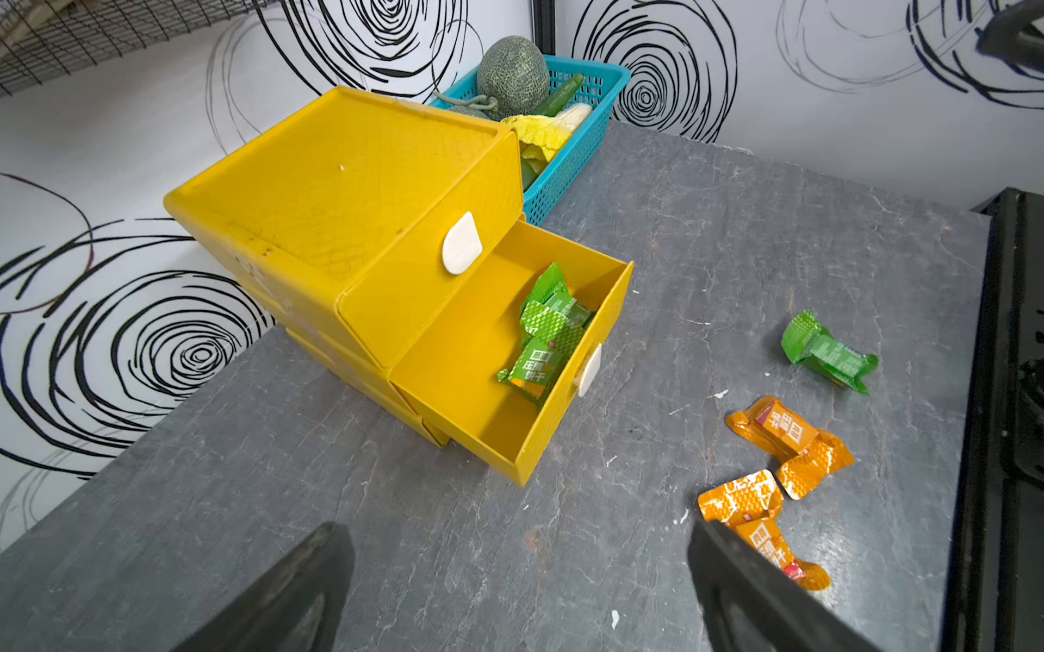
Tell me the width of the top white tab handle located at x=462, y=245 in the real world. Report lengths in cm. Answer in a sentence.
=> The real-world width of the top white tab handle located at x=462, y=245 is close to 3.6 cm.
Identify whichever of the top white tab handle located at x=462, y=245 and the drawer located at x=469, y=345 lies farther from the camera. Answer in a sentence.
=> Between the top white tab handle located at x=462, y=245 and the drawer located at x=469, y=345, the object deeper in the scene is the drawer.
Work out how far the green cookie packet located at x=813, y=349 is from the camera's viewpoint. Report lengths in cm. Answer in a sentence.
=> The green cookie packet located at x=813, y=349 sits 37.6 cm from the camera.
